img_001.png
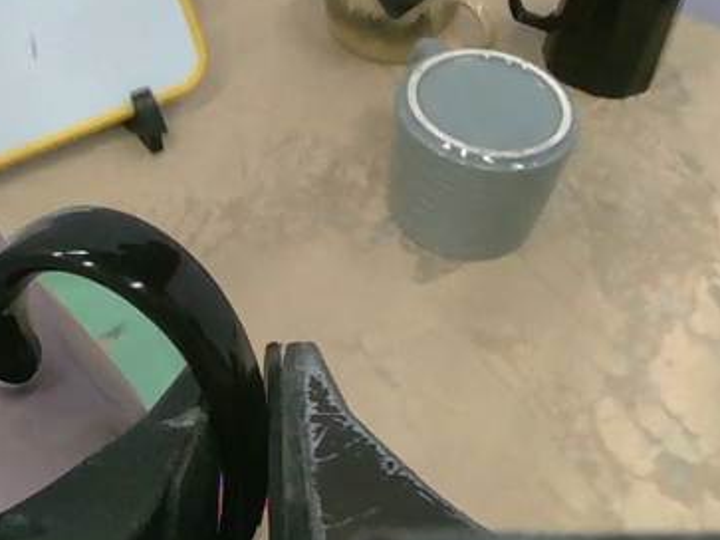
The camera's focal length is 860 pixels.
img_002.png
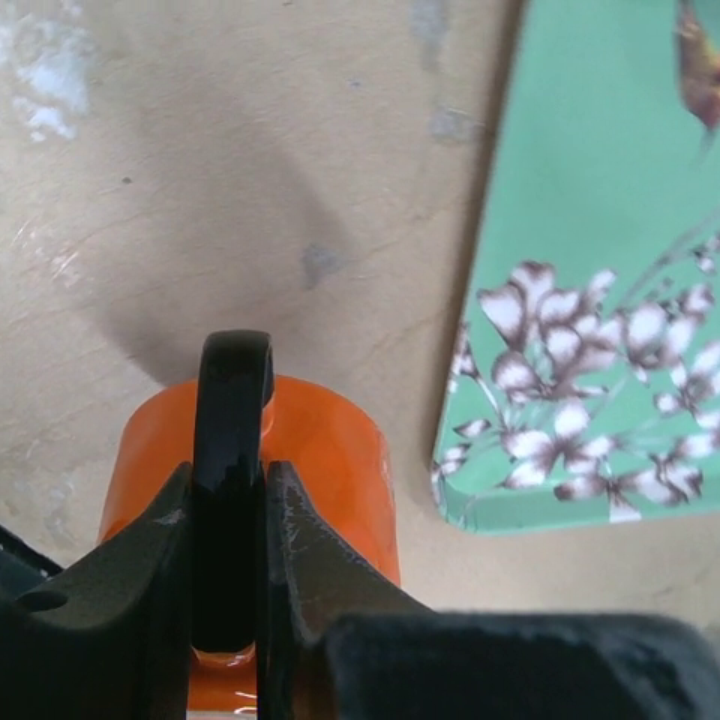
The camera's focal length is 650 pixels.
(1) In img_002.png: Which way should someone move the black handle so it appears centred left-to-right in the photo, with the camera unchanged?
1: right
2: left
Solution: 1
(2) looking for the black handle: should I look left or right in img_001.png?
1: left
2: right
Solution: 1
